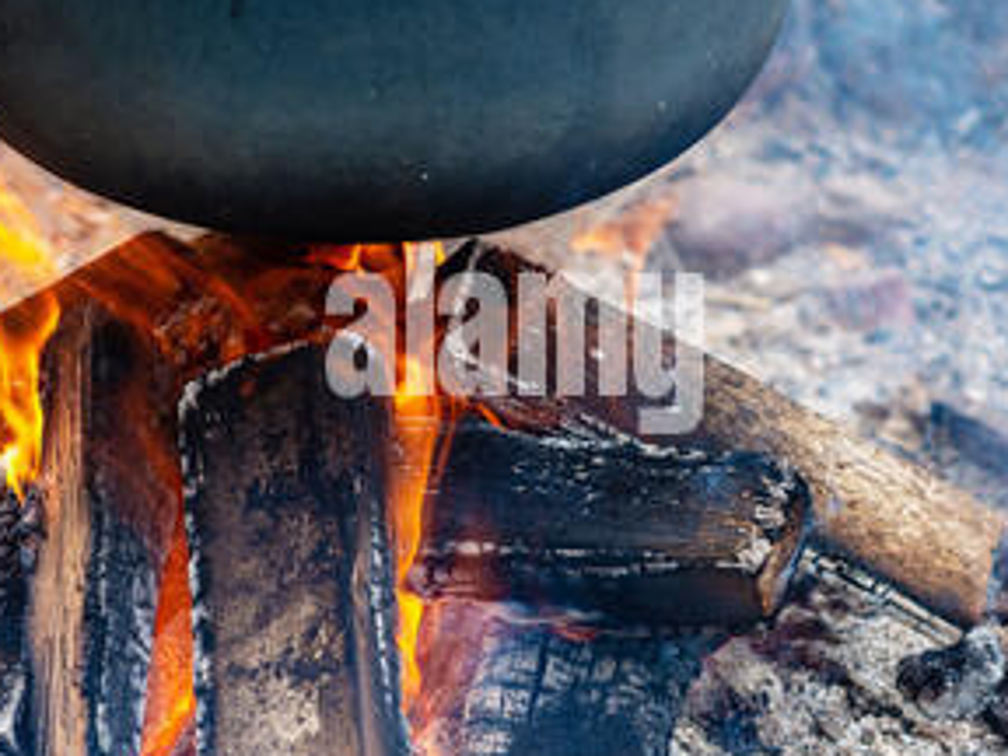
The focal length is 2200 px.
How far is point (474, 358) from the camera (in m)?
1.023
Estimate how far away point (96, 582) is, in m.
0.929
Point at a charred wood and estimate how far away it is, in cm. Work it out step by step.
Location: (764, 421)
Edges: (456, 267), (988, 568)
Size in pixels = sqrt((988 - 456)^2 + (568 - 267)^2) = 611 px
Physical size: about 28.5 cm
Depth = focal length * physical size / size in pixels = 2200 * 28.5 / 611 = 102.6 cm
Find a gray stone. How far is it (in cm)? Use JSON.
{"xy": [925, 1], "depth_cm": 151.6}
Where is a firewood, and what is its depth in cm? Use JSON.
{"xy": [99, 586], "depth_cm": 93.0}
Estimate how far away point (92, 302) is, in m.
0.978
